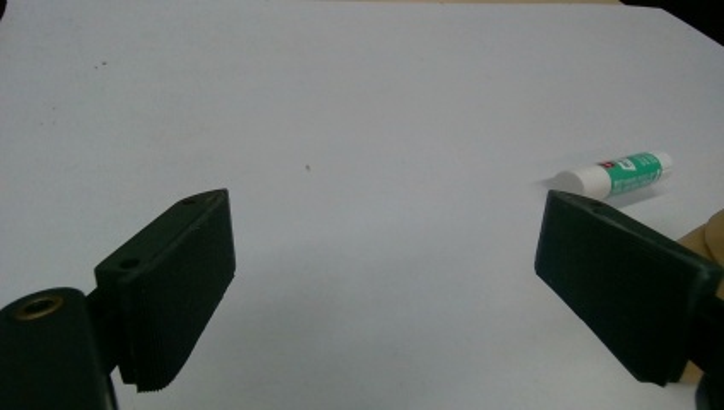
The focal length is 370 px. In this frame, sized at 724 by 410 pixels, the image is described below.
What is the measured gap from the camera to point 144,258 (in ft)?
0.218

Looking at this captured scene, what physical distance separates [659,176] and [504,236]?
0.140m

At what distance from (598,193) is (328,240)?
0.594 ft

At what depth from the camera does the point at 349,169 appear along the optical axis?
240mm

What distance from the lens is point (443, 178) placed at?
0.821ft

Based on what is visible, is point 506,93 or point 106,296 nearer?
point 106,296

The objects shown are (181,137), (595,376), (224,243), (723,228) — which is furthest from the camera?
(181,137)

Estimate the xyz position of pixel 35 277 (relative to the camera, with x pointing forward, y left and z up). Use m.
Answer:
(0.164, 0.146, -0.032)

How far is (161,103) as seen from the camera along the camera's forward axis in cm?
24.7

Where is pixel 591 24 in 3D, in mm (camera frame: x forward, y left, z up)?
(469, -293, 230)

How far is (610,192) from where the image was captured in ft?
0.810

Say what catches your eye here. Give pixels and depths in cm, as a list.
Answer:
- glue stick (618, 171): 24.9 cm

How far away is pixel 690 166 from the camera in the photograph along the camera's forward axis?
31.4 centimetres

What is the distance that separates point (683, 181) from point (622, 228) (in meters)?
0.303

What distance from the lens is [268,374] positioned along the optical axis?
158 millimetres

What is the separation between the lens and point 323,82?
293 millimetres

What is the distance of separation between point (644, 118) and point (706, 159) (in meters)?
0.060
